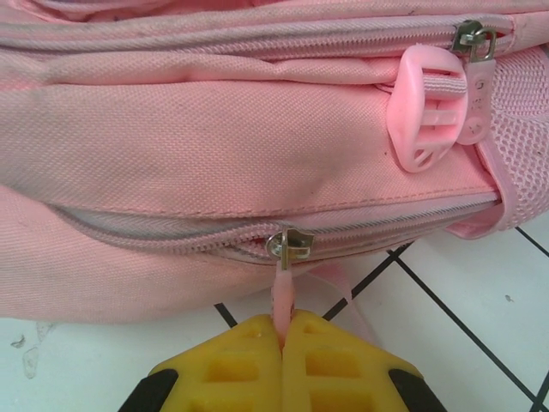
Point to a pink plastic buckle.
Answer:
(429, 107)

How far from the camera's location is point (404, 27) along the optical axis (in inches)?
3.38

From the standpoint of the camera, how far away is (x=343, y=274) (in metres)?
0.187

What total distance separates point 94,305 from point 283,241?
5.8 cm

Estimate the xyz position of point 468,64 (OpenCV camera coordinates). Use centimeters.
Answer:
(5.4, -4.0, 9.4)

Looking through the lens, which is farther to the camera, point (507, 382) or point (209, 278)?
point (507, 382)

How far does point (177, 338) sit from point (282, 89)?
0.116 metres

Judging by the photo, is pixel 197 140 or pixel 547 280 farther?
pixel 547 280

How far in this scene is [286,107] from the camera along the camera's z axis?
0.080 metres

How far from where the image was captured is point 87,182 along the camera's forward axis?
0.072 metres

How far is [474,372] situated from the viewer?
17.3 centimetres

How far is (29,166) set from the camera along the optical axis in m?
0.070

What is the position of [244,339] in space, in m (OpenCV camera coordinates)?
(-0.007, 0.029, 0.076)

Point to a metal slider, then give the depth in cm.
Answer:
(290, 244), 8.6 cm

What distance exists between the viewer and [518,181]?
10.7 cm

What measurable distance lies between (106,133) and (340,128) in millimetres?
55

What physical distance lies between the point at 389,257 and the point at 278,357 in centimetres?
14.9

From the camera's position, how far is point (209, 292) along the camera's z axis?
0.328ft

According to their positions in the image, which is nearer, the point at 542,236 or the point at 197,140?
the point at 197,140
